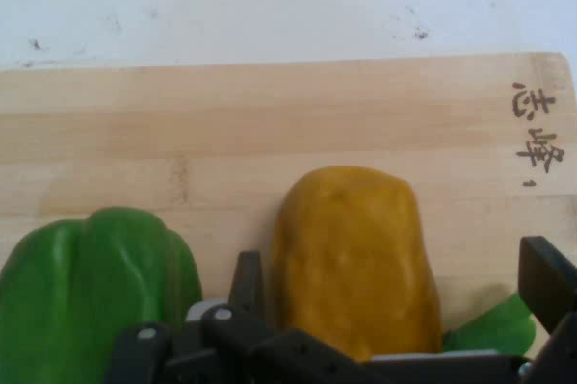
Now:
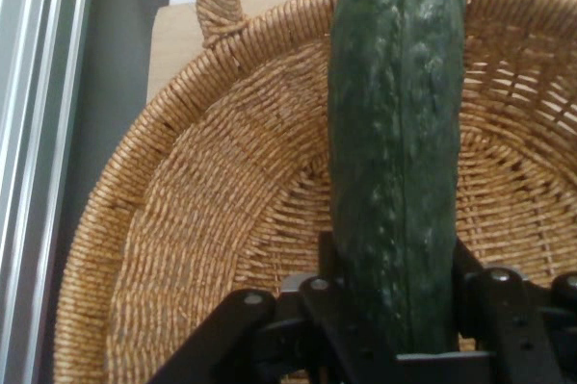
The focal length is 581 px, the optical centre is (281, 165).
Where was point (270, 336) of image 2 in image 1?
moved
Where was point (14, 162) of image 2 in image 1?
out of view
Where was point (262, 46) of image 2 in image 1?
out of view
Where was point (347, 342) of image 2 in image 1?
on the gripper
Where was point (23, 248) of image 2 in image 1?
out of view
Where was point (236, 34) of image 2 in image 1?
out of view
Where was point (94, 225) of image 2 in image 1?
out of view
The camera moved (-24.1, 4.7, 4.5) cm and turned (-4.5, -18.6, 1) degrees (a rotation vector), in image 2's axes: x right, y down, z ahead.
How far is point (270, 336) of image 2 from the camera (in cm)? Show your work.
Match in image 1: it moved, so can't triangulate
Depth ≈ 12.9 cm
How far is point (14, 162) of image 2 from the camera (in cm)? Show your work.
Match in image 1: out of view, so can't triangulate
Depth ≈ 42.7 cm
